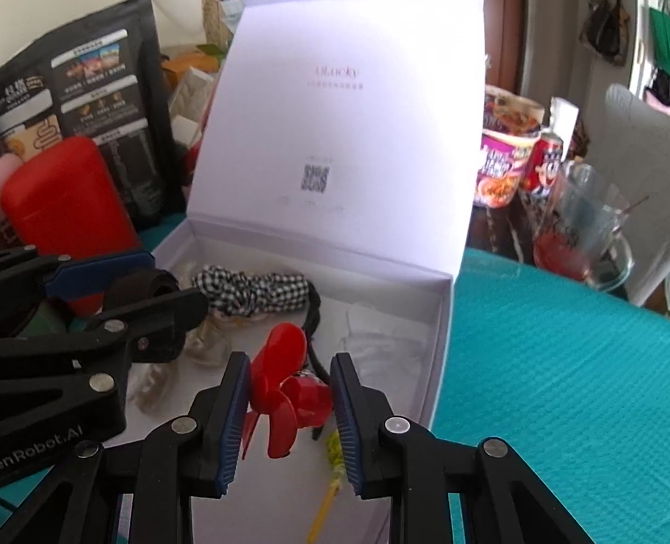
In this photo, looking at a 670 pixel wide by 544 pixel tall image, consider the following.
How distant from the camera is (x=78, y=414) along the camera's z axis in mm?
57

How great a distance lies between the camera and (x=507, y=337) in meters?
0.235

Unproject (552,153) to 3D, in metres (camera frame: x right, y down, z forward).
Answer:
(0.304, -0.159, 0.362)

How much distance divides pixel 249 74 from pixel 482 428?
0.324m

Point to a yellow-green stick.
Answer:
(323, 510)

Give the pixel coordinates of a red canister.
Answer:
(67, 198)

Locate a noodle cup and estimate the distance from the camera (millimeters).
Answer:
(502,161), 329 millimeters

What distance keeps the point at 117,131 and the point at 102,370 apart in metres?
0.286

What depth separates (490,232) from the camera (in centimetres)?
35.1

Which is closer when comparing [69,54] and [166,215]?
[69,54]

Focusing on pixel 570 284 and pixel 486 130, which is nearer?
pixel 570 284

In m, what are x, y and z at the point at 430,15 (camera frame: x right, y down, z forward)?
(0.084, -0.201, 0.198)

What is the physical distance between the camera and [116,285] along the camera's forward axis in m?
0.131

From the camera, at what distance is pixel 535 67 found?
2.337 meters

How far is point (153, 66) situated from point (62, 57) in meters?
0.104

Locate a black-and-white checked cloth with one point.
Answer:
(255, 290)

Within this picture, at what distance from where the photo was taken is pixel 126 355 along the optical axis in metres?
0.087

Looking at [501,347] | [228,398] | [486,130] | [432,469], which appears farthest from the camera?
[486,130]

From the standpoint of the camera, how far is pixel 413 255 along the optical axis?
8.43 inches

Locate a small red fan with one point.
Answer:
(290,392)

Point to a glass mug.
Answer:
(577, 225)

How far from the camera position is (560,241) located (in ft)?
0.864

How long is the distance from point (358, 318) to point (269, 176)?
126 mm
